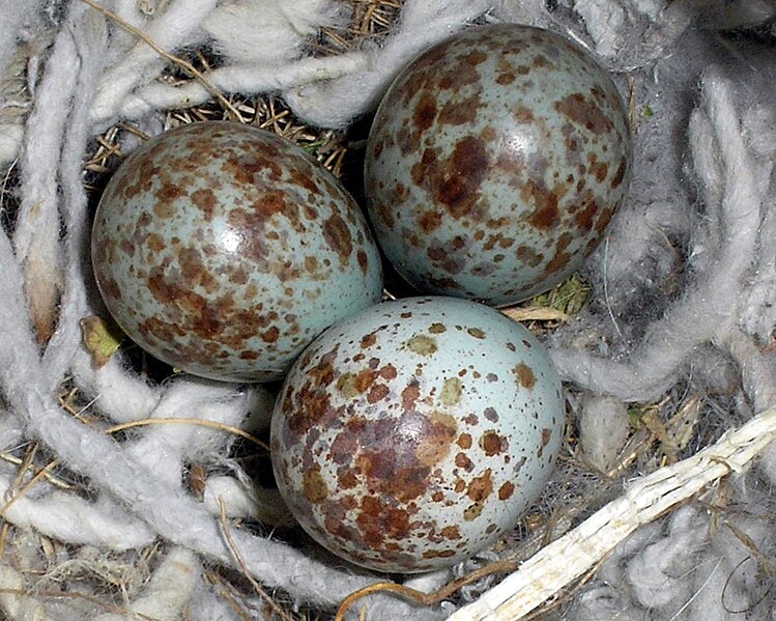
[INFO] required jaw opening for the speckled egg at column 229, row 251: 2.1 cm
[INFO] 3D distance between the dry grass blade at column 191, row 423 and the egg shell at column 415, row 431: 2.9 cm
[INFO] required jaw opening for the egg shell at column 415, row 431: 2.4 cm
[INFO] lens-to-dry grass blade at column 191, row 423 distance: 16.0 cm
